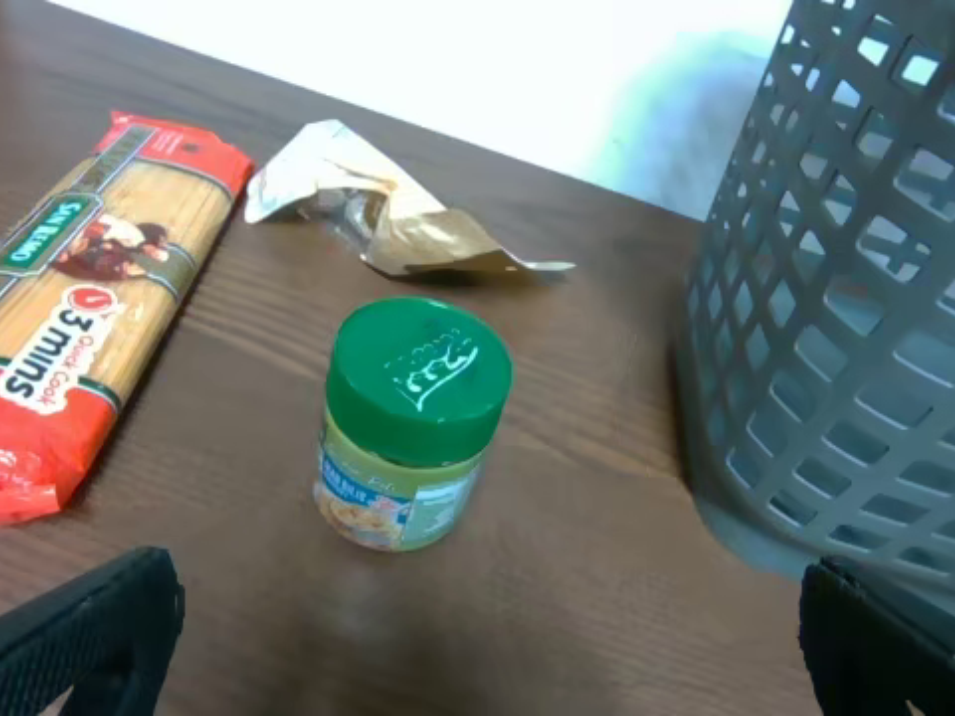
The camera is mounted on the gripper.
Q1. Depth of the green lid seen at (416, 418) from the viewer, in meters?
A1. roughly 0.209 m

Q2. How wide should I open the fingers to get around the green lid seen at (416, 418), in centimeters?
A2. roughly 6.0 cm

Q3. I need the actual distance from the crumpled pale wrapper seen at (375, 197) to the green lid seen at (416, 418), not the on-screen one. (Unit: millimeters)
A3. roughly 234 mm

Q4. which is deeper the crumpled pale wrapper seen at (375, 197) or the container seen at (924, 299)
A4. the crumpled pale wrapper

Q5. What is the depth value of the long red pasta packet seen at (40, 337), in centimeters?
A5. roughly 26.1 cm

